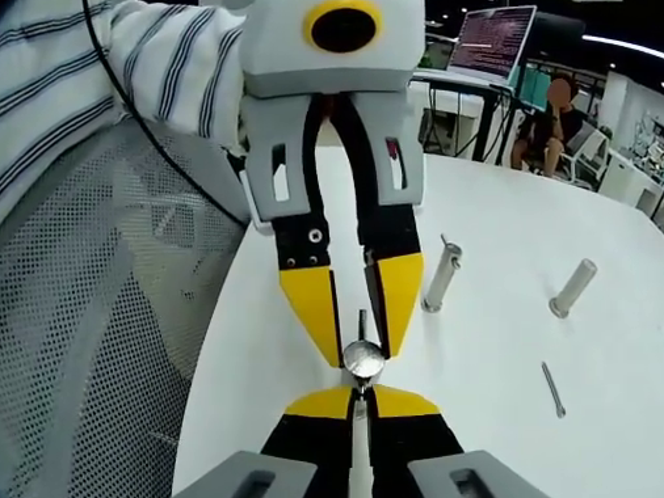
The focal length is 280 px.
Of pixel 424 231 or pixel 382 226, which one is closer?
pixel 382 226

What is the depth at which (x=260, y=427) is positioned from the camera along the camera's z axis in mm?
144

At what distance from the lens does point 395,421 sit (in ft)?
0.254

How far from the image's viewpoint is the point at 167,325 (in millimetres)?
198

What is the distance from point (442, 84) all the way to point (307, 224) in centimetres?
58.1

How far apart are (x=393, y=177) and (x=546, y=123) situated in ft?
7.186

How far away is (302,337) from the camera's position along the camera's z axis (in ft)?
0.652

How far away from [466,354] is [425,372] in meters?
0.038

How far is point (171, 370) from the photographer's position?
18.6cm

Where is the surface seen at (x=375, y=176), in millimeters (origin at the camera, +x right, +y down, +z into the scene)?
(19, -32, 117)

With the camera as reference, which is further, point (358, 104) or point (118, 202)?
point (118, 202)

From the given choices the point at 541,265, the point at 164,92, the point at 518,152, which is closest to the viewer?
the point at 164,92

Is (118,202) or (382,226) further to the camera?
(118,202)

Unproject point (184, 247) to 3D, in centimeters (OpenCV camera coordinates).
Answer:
(-13.8, -0.3, 23.5)

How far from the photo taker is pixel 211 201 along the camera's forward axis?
27.3 cm

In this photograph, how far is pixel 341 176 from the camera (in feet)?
1.352

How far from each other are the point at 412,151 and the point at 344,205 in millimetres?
228

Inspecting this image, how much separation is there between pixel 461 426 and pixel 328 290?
0.135m

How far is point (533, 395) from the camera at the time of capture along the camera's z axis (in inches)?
5.87

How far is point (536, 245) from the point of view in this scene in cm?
29.5

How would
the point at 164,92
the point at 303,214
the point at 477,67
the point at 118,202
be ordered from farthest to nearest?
the point at 477,67
the point at 118,202
the point at 164,92
the point at 303,214

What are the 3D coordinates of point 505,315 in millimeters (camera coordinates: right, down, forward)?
(157, 59, 212)

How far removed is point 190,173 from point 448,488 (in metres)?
0.297
